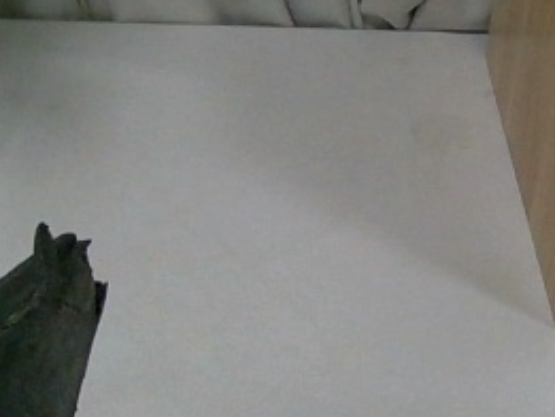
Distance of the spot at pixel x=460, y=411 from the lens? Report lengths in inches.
14.7 in.

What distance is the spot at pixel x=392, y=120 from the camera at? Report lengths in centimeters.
54.5 cm.

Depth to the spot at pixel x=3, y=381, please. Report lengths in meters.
0.083 m.

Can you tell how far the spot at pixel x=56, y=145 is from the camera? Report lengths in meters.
0.524 m.

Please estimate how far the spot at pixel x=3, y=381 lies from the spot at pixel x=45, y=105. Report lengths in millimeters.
496 mm.

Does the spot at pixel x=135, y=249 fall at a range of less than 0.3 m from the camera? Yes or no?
No.

